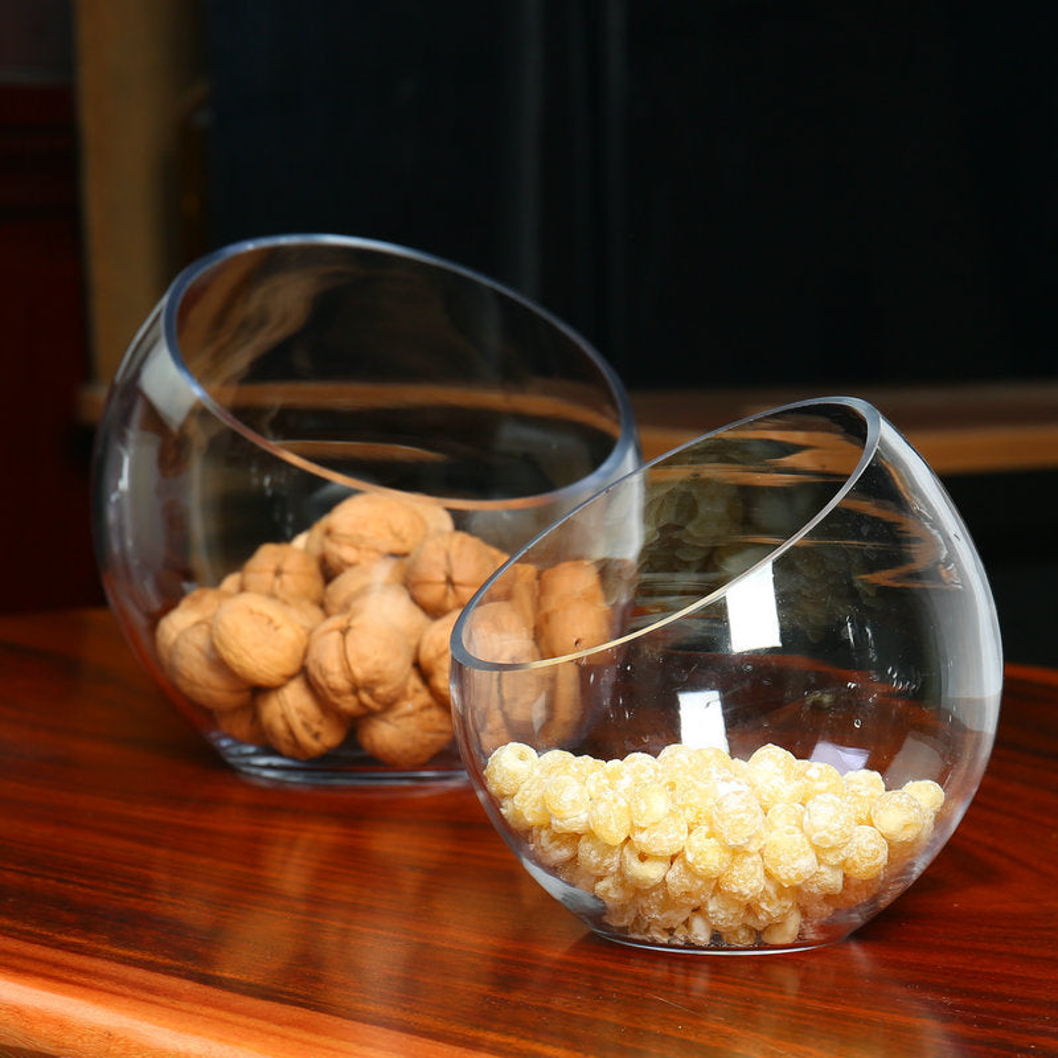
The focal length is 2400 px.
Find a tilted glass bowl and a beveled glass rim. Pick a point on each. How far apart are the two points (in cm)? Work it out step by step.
Tilted glass bowl: pixel (737, 688), depth ≈ 67.1 cm
Beveled glass rim: pixel (427, 259), depth ≈ 97.3 cm
Offset in the image plane ≈ 18.3 cm
Depth offset = 97.3 - 67.1 = 30.2 cm
Total distance = √(offset in the image plane² + depth offset²) = √(18.3² + 30.2²) = 35.3 cm
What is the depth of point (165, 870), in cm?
73.7
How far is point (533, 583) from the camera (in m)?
0.708
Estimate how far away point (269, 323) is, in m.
0.955
